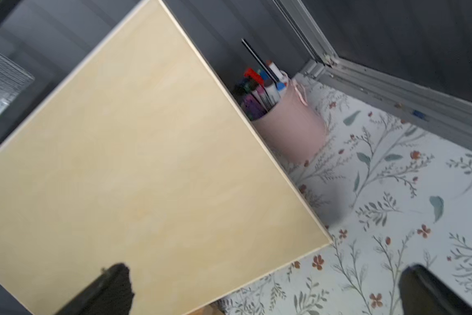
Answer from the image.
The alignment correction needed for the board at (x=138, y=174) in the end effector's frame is 6 in to the left and 4 in down.
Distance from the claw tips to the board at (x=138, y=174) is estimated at 10 in.
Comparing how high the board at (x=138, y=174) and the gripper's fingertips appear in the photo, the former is higher.
